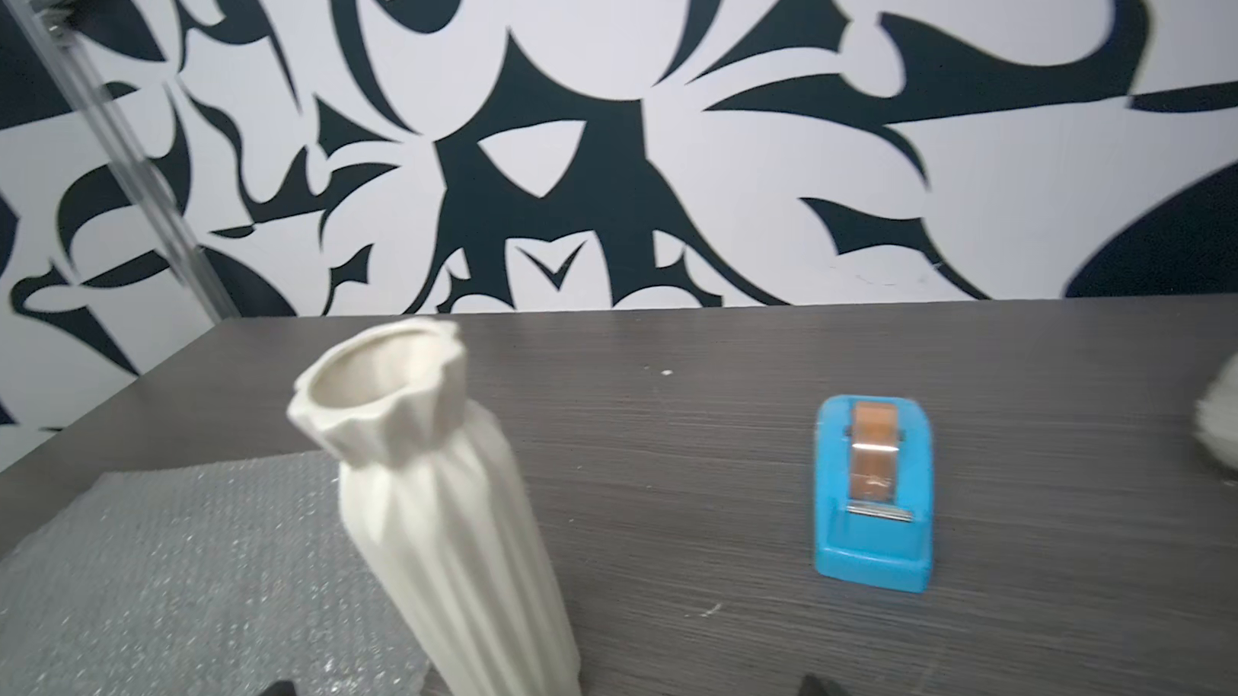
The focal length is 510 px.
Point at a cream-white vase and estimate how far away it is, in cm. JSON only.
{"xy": [431, 490], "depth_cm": 15.4}
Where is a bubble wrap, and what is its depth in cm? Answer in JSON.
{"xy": [193, 588], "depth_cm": 36.9}
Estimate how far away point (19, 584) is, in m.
0.417
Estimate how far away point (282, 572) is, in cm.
36.0
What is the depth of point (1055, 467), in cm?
28.5
